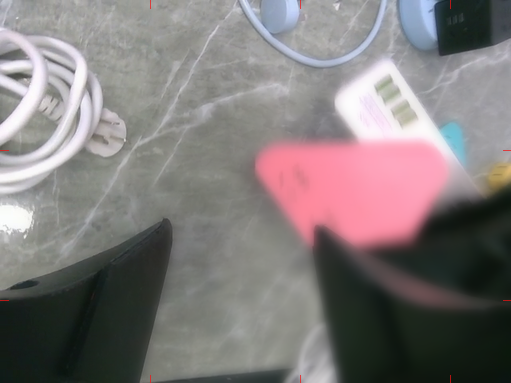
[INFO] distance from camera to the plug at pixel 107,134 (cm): 22.4
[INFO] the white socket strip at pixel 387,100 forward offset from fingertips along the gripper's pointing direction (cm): 11.3
